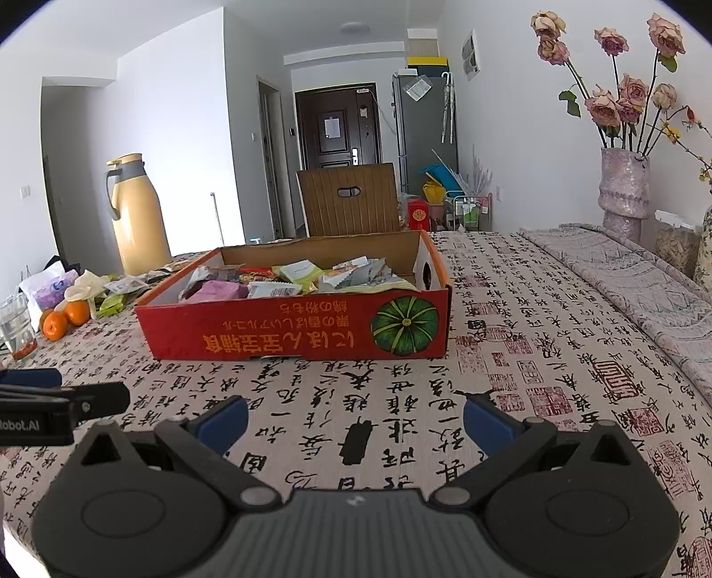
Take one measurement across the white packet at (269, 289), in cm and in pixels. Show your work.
Physical size: about 5.5 cm
Opposite edges: (249, 289), (301, 289)
Size in pixels = 301 - 249 = 52 px
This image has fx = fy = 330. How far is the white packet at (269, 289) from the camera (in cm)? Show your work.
Distance = focal length * physical size / size in pixels = 330 * 5.5 / 52 = 34.9 cm
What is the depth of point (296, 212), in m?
4.22
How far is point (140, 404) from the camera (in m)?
0.26
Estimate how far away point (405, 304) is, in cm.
26.9
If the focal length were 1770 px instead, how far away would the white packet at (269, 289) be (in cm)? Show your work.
Distance = focal length * physical size / size in pixels = 1770 * 5.5 / 52 = 187.2 cm
